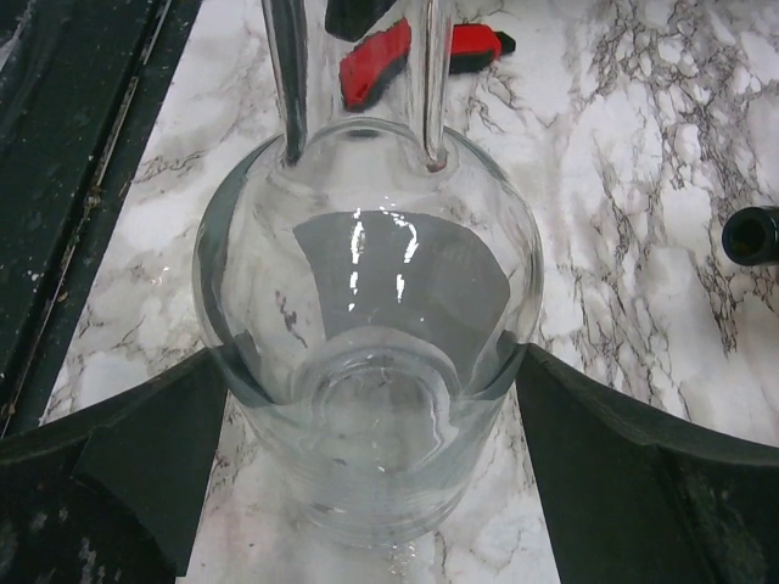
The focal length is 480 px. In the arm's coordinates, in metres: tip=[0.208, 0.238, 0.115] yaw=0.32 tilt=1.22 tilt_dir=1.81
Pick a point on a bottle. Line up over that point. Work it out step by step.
Bottle: pixel (750, 231)
Spot straight below the gripper: (338, 402)
Gap right in the image ≈ 0.193 m
Gap up in the image ≈ 0.075 m
Image right, in the arm's axes = (cos(yaw), sin(yaw)) = (cos(0.32), sin(0.32)) = (0.949, 0.315)
Image up, in the arm's axes = (-sin(yaw), cos(yaw)) = (-0.315, 0.949)
Move = gap right * image right + gap up * image up = 0.193 * (0.949, 0.315) + 0.075 * (-0.315, 0.949) = (0.160, 0.132) m
New position = tip + move = (0.208, 0.238) + (0.160, 0.132) = (0.368, 0.370) m
Length of the move = sqrt(0.160^2 + 0.132^2) = 0.207 m
Lined up before the move (within 0.02 m)? 0.207 >= 0.02, so no
